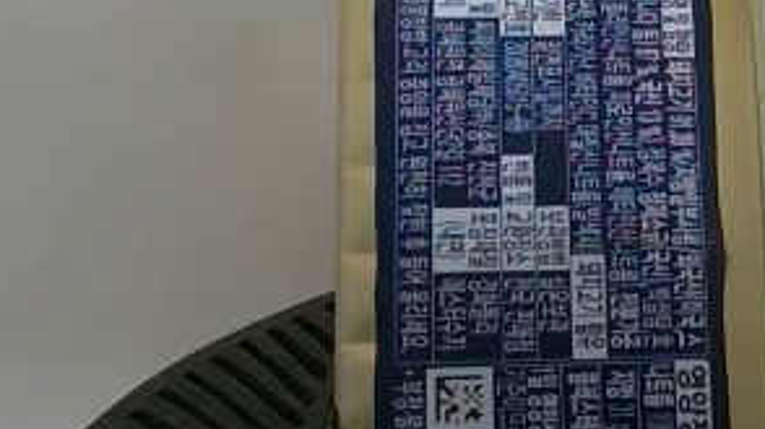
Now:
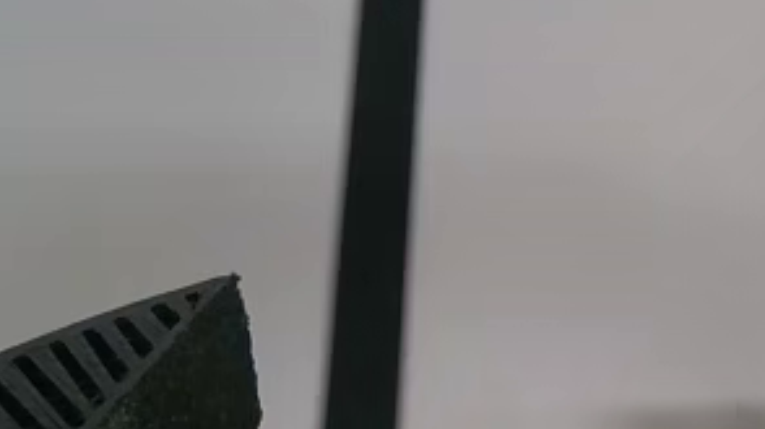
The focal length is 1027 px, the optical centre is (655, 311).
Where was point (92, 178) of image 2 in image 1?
out of view
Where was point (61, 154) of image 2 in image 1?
out of view
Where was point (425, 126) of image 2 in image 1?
out of view
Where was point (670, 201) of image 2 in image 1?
out of view
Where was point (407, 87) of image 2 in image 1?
out of view
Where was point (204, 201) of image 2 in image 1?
out of view
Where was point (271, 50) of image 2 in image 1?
out of view
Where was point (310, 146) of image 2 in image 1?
out of view
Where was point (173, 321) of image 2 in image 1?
on the gripper
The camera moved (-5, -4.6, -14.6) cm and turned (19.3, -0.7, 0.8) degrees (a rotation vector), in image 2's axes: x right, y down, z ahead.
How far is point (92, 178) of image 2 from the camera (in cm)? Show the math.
In image 1: out of view, so can't triangulate
Estimated depth ≈ 33.8 cm
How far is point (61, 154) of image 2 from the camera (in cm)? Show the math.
In image 1: out of view, so can't triangulate
Estimated depth ≈ 33.9 cm
